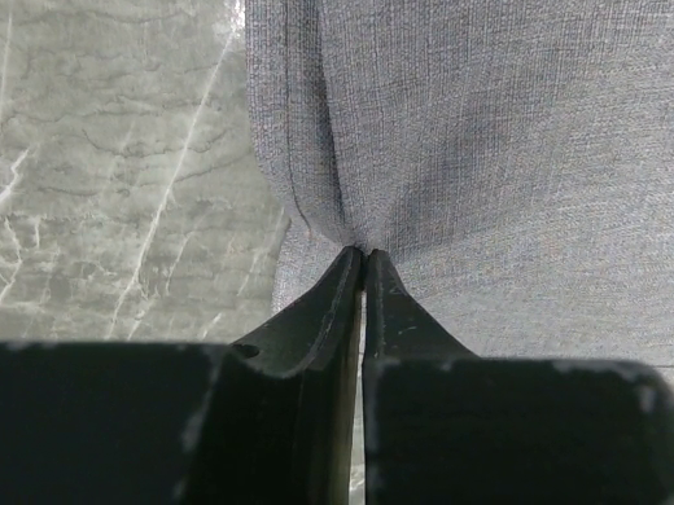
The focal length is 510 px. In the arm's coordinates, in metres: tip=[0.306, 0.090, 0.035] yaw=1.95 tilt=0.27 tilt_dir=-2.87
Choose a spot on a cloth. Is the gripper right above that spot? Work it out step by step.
Cloth: at (528, 89)
Spot straight below the gripper: (367, 215)
Gap right in the image: about 0.048 m
Gap up in the image: about 0.041 m
Image right, in the arm's axes = (cos(yaw), sin(yaw)) = (cos(1.95), sin(1.95)) = (-0.370, 0.929)
Image up, in the arm's axes = (-sin(yaw), cos(yaw)) = (-0.929, -0.370)
Move = gap right * image right + gap up * image up = 0.048 * (-0.370, 0.929) + 0.041 * (-0.929, -0.370) = (-0.056, 0.029) m
Target = tip + move = (0.306, 0.090) + (-0.056, 0.029) = (0.250, 0.119) m
Length of the move = sqrt((-0.056)^2 + 0.029^2) = 0.063 m
Lined up (within 0.02 m)? 0.063 >= 0.02, so no
